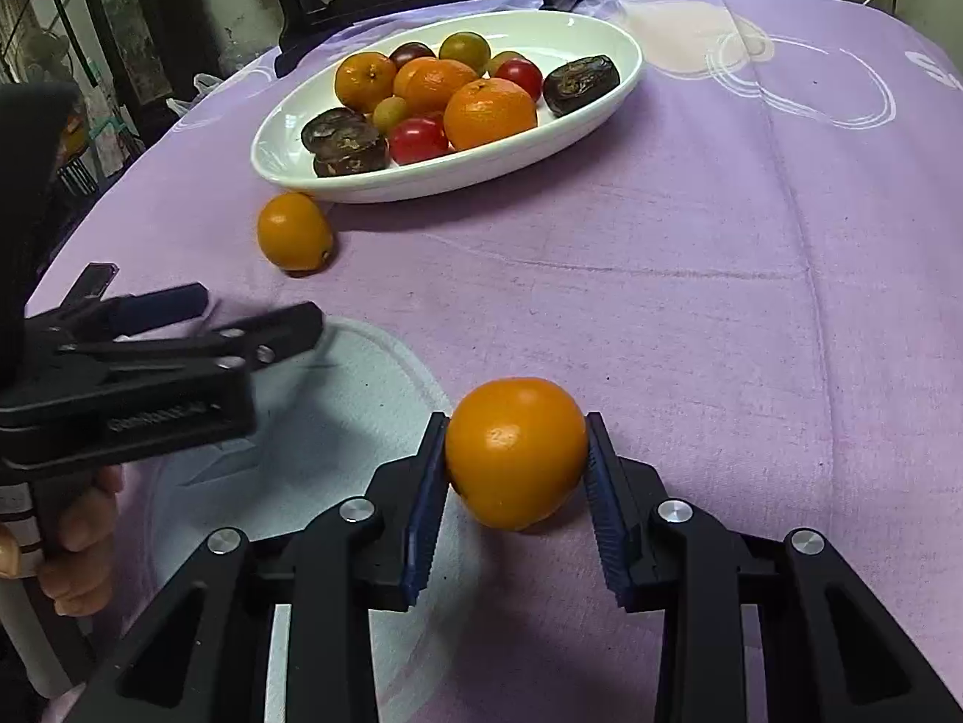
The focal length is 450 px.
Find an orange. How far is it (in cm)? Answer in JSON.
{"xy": [516, 439], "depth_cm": 9.8}
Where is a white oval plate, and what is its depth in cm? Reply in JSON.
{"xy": [549, 40], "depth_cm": 30.3}
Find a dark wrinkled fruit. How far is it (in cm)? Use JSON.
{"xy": [345, 143], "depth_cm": 22.4}
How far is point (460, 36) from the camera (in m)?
0.273
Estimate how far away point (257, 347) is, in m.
0.127
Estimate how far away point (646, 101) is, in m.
0.253
